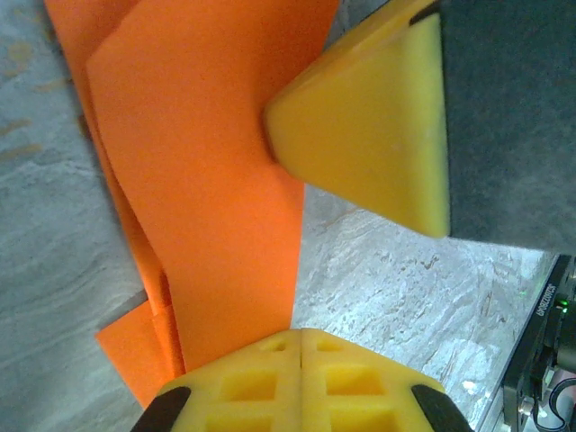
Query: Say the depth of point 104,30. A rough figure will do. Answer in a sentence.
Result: I'd estimate 2 inches.
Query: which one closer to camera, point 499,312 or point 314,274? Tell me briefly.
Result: Point 314,274, I think.
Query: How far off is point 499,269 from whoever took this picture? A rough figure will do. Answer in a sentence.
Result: The depth is 9 inches.
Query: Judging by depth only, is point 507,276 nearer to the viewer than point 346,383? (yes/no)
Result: no
